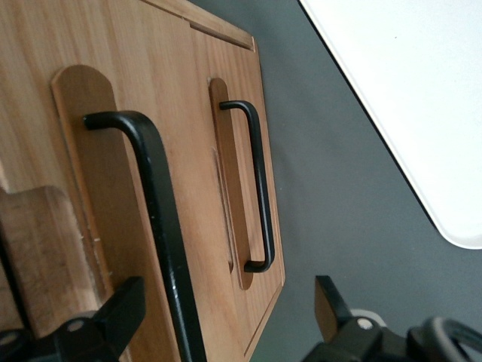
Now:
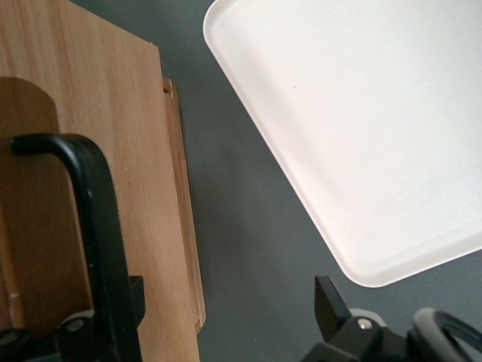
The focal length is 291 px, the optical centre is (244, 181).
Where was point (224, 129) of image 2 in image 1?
[310, 87]
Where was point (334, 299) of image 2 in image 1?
on the gripper
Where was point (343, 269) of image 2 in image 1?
[440, 230]
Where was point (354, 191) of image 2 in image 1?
[459, 150]
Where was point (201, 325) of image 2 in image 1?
[282, 285]
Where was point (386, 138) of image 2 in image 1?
out of view
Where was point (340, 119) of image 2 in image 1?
[449, 70]
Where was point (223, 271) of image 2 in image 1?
[304, 233]
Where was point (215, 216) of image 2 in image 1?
[297, 179]
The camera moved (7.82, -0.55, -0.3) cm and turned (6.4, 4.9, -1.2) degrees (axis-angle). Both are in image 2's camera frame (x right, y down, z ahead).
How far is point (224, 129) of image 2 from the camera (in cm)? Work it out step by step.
In image 1: (310, 87)
Lens distortion: small
Corrected for the turn = (310, 87) rotated by (-6.4, -4.9, 1.2) degrees = (284, 124)
Shift in x = 284 - 224 = 60 px
Pixels from centre = 284 - 244 = 40 px
Depth = (focal length * move right - pixels from centre * move ahead) / shift = (291 * 7.82 - 40 * (-0.3)) / 60 = (2275.62 - (-12)) / 60 = 2287.62 / 60 = 38.1 cm
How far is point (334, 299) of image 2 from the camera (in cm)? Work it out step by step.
In image 1: it moves with the camera, so can't triangulate
Depth by eye ≈ 11.5 cm
